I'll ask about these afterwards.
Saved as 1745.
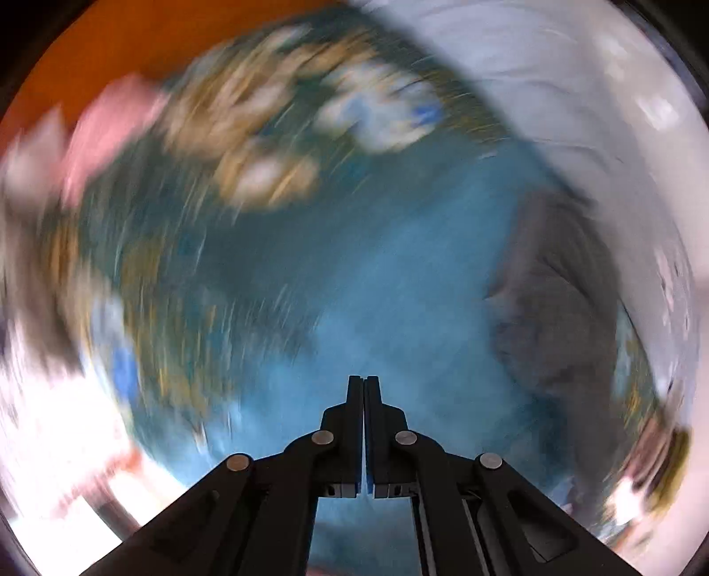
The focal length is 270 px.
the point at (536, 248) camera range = 36.1 centimetres
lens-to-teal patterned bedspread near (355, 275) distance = 30.9 centimetres
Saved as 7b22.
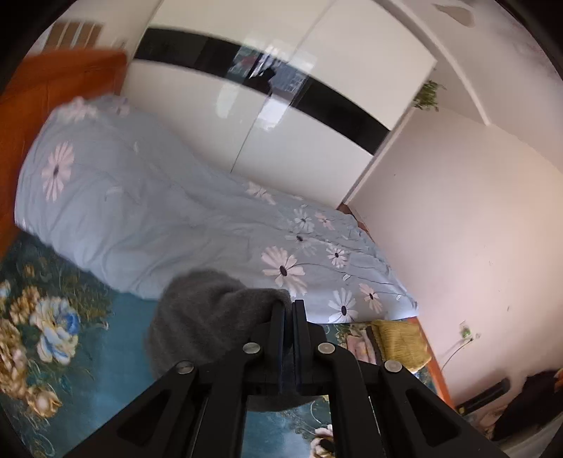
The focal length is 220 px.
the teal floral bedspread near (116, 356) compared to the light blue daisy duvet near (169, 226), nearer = The teal floral bedspread
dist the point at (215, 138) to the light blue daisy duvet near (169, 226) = 98.4 centimetres
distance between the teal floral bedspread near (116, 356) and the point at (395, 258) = 263.9 centimetres
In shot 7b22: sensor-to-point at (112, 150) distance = 49.6 centimetres
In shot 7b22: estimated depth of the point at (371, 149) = 162.3 centimetres
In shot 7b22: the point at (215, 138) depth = 136.2 centimetres
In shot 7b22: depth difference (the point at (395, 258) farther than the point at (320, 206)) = 71.6 centimetres
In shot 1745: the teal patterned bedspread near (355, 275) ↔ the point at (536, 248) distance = 30.0 centimetres
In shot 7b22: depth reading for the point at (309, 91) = 122.9 centimetres
